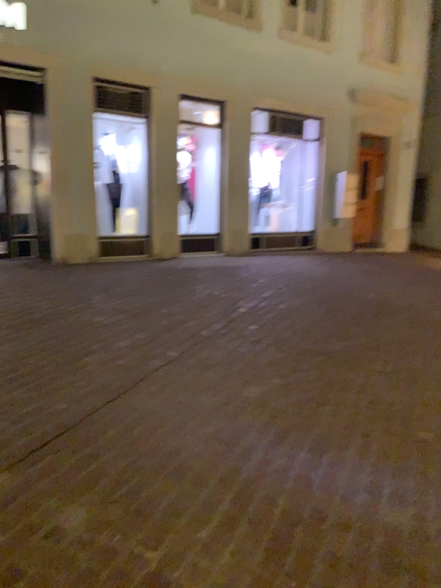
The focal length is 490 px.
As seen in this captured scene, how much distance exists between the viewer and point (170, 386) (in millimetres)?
3191

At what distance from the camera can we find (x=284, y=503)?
2.18 metres

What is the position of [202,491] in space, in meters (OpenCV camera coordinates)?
(-0.08, 0.91, 2.19)

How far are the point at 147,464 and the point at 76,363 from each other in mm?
1236

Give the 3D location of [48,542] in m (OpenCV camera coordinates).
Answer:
(-0.63, 0.93, 1.79)

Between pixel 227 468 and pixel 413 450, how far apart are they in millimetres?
1098

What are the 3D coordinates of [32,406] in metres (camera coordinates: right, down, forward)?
(-1.04, 0.66, 2.73)

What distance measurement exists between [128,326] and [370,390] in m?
2.02

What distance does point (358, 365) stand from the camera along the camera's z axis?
3.95m

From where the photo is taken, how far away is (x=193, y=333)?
4.23 m

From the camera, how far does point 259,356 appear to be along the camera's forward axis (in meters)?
3.92

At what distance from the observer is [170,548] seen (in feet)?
6.01

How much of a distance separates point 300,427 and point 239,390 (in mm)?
526

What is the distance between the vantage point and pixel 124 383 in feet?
10.3

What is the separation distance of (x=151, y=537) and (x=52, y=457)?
0.70 meters

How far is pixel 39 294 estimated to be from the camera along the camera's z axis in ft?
15.6

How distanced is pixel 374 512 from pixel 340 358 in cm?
193

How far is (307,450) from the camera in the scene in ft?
8.72

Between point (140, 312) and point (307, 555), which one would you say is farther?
point (140, 312)
